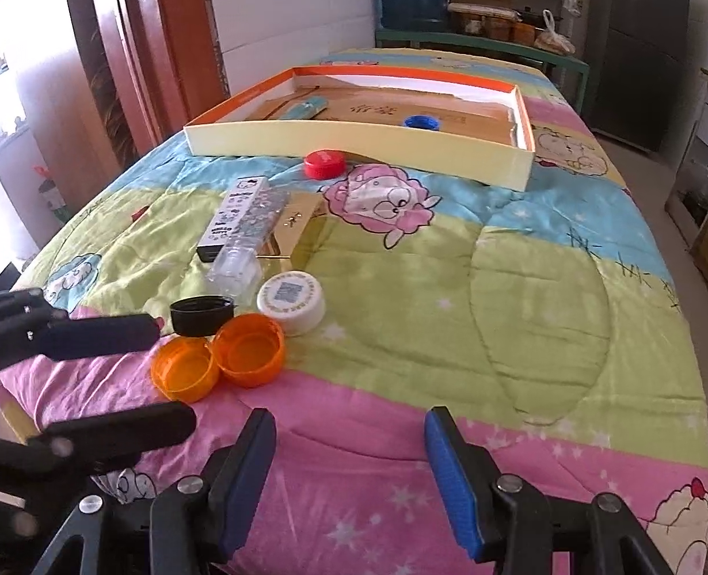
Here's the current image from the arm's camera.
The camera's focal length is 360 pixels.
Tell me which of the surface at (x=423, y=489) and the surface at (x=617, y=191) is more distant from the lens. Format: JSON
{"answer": "surface at (x=617, y=191)"}
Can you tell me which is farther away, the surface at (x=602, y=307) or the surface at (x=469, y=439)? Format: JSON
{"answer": "surface at (x=602, y=307)"}
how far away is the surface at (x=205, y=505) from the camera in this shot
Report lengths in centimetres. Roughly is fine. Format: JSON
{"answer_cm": 7}
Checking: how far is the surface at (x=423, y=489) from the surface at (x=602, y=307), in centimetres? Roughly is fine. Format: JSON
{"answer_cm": 13}
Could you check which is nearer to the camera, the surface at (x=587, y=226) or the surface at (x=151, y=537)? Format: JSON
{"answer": "surface at (x=151, y=537)"}
